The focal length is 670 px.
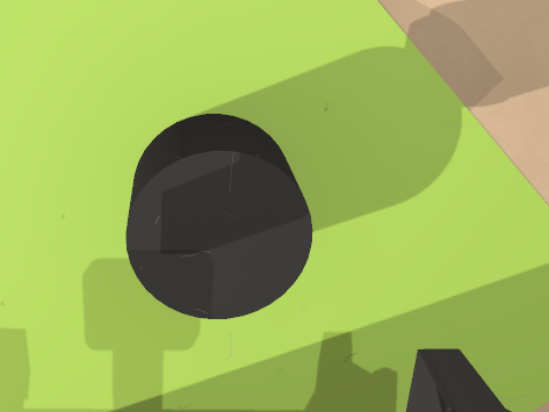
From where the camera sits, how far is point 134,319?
0.203 meters

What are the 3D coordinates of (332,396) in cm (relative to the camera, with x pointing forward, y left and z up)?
(22.5, -1.9, -6.3)

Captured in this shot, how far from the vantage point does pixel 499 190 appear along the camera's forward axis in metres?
0.203

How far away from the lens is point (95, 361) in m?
0.208

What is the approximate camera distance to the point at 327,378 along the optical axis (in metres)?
0.222

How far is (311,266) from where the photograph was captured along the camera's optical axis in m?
0.204

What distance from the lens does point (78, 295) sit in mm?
198

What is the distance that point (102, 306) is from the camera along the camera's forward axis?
0.200 metres

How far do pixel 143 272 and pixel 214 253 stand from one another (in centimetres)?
1.8

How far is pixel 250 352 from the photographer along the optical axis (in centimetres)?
21.4

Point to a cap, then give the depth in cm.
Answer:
[216,218], 15.9 cm

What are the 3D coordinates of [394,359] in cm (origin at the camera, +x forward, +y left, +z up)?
(22.2, -3.8, -5.0)

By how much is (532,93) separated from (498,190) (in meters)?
0.028
